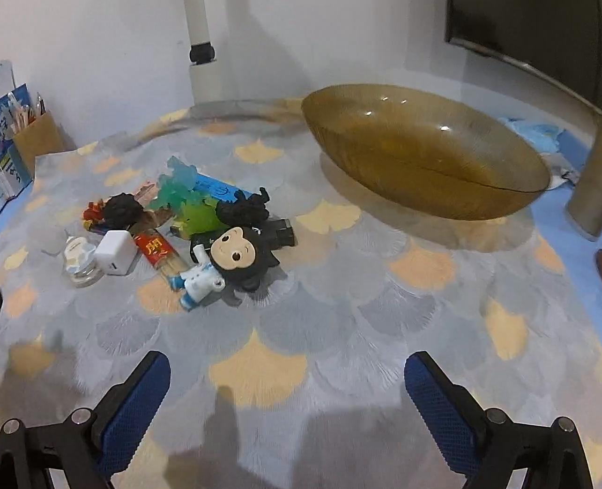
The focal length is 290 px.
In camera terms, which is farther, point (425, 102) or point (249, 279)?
point (425, 102)

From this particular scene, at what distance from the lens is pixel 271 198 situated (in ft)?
0.890

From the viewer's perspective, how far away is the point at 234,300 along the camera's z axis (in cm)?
19.0

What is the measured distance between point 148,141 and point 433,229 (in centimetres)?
39.2

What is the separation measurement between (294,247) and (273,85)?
34.0 cm

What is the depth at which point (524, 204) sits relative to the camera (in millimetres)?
170

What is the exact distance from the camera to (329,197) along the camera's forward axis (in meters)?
0.269

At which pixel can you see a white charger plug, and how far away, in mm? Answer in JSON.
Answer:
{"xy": [115, 252], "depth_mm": 194}

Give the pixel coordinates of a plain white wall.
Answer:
[94,34]

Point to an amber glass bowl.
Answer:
(422, 151)

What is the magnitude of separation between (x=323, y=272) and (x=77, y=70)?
574mm

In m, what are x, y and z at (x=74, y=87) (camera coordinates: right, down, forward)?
(-0.425, -0.320, 0.365)

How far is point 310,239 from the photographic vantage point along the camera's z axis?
0.756ft

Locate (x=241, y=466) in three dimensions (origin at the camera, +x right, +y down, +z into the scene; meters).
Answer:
(-0.029, 0.112, 0.113)

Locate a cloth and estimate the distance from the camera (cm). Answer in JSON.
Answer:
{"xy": [328, 296], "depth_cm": 19.0}

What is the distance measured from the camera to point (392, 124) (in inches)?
13.68

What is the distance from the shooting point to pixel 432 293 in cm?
18.9

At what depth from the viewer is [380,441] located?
121 millimetres

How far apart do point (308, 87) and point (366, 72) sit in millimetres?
101

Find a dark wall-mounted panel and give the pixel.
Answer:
[539,1]

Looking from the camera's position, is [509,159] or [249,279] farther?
[509,159]

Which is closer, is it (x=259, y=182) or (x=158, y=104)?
(x=259, y=182)
